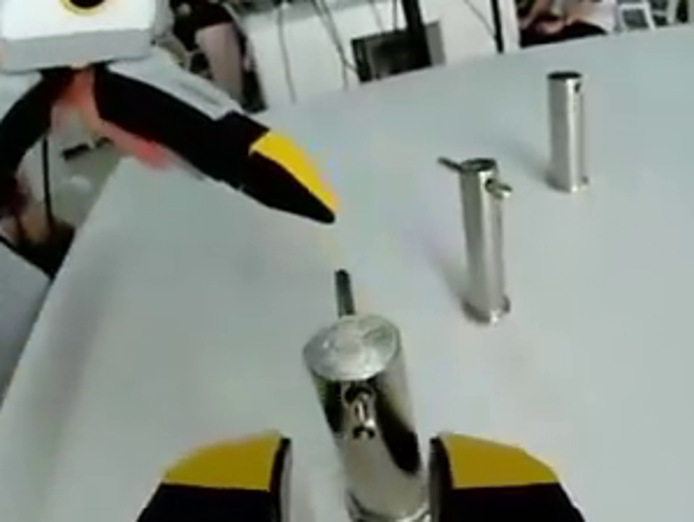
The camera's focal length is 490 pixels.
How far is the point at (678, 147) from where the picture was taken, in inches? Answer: Estimated at 10.7 in.
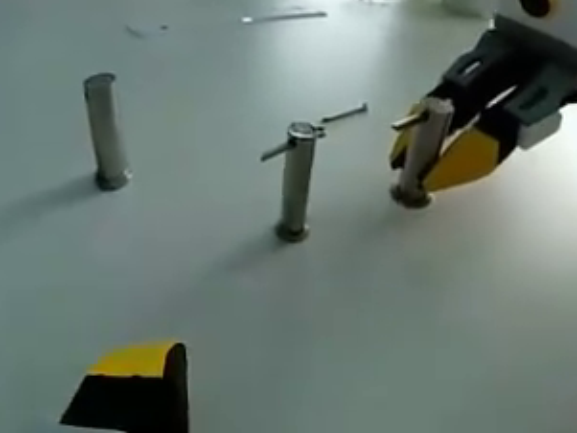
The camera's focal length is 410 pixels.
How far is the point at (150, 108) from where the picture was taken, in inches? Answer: Estimated at 12.1 in.
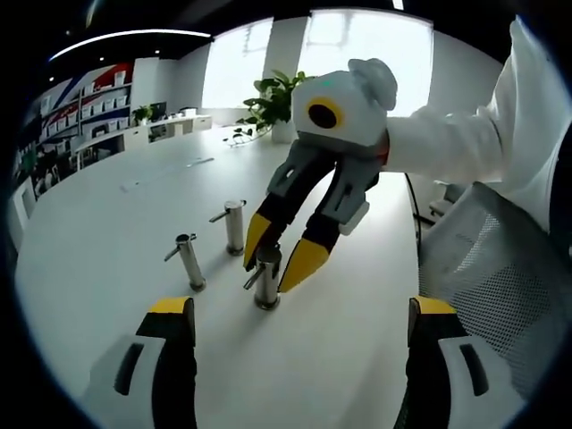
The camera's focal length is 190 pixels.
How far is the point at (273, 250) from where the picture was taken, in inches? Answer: Estimated at 5.7 in.
